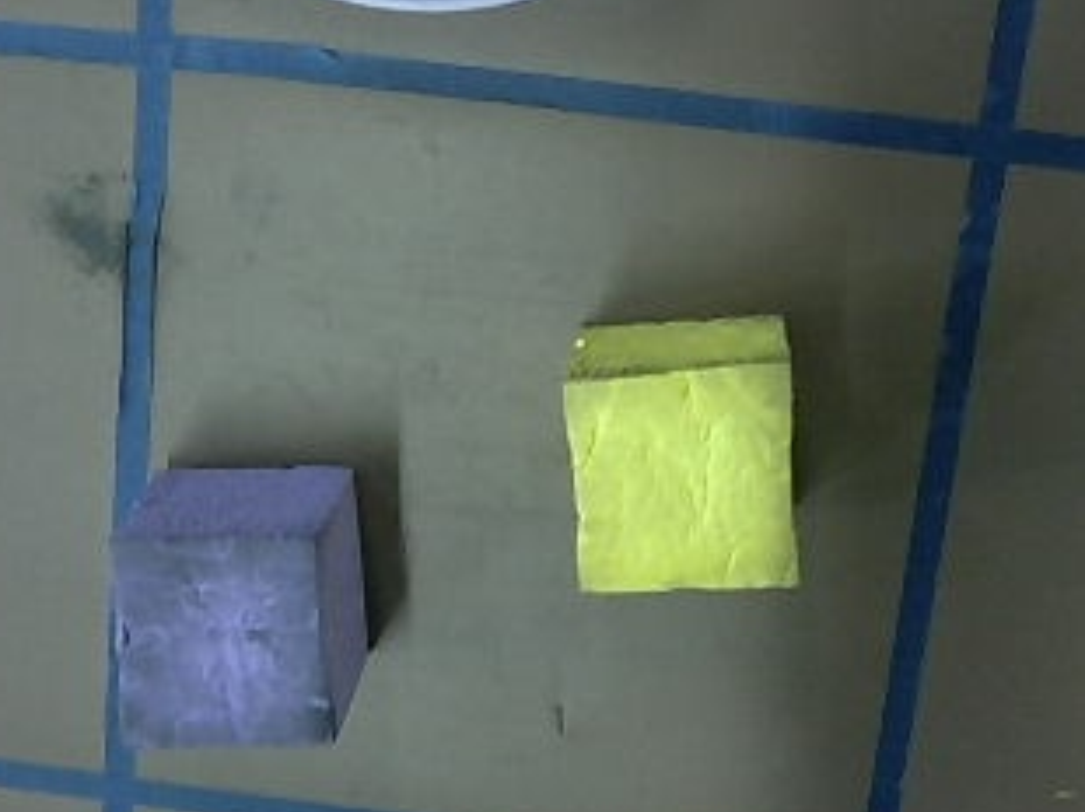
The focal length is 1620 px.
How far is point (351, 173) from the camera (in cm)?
44.7
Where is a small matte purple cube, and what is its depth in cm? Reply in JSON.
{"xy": [236, 565], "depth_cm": 41.4}
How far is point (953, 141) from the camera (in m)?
0.436
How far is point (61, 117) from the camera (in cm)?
44.7
